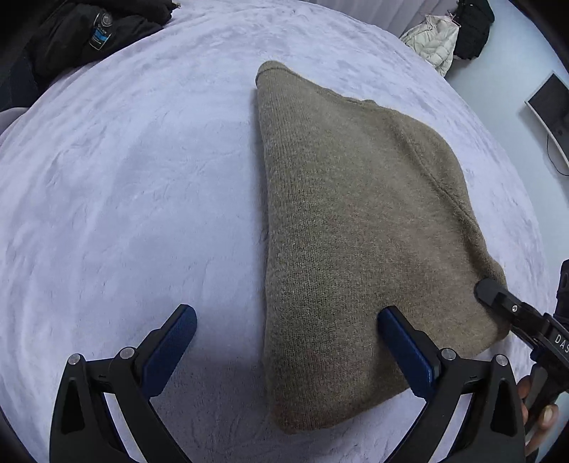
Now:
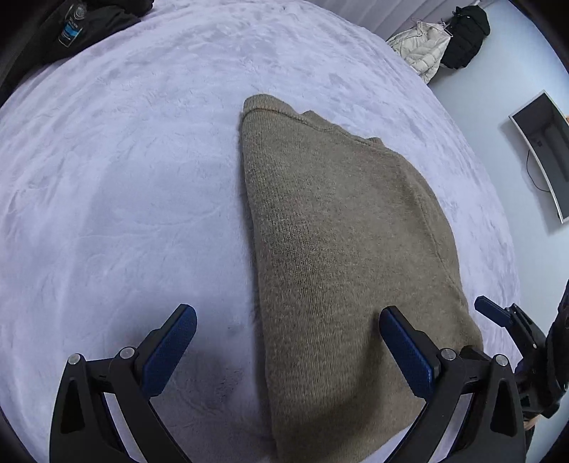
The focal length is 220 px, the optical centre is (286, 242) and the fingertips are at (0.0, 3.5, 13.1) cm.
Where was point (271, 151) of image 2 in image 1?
[281, 105]
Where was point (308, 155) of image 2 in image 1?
[314, 108]
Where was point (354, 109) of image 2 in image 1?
[361, 87]
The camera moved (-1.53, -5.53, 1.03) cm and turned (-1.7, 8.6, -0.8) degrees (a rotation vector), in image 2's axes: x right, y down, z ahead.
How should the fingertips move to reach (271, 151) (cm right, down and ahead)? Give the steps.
In image 1: (281, 105)
Lens distortion: too large to triangulate
Estimated depth ≈ 13.9 cm
Right of the camera ≈ -1.0 cm
Down from the camera ≈ -6.2 cm
Offset = (right, down, depth) - fingertips = (-1.0, -6.2, 13.9) - (0.0, 3.5, 13.1) = (-1.0, -9.7, 0.8) cm
Would the fingertips close on that exact spot? no
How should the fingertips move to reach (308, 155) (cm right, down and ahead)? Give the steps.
In image 1: (314, 108)
Lens distortion: too large to triangulate
Estimated depth ≈ 15.2 cm
Right of the camera ≈ 1.6 cm
Down from the camera ≈ -6.4 cm
Offset = (right, down, depth) - fingertips = (1.6, -6.4, 15.2) - (0.0, 3.5, 13.1) = (1.6, -9.9, 2.1) cm
Would the fingertips close on that exact spot? no
